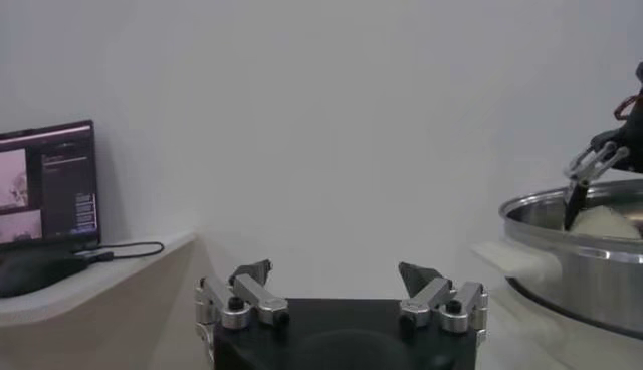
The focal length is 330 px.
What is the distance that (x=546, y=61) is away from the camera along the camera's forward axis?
59.7cm

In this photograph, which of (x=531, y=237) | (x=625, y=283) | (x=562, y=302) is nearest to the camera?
(x=625, y=283)

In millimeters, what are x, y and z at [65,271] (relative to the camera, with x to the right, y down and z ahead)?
(-351, 117, 446)

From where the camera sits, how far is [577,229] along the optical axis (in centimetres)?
39.7

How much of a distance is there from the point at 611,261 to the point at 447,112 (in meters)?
0.42

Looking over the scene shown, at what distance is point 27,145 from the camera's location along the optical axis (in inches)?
26.31

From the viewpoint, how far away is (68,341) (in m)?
0.74

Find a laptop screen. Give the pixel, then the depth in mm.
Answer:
[45,181], 662 mm

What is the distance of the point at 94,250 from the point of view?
1.893ft

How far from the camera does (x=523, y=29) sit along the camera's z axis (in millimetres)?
597

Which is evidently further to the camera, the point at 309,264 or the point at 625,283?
the point at 309,264

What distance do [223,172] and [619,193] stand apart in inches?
24.83

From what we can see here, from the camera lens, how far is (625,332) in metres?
0.25

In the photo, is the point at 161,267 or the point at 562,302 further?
the point at 161,267

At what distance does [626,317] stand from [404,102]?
0.47 metres

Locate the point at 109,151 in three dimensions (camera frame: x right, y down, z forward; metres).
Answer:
(-0.444, -0.073, 0.680)

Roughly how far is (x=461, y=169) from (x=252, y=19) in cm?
49.4

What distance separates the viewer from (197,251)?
2.258ft
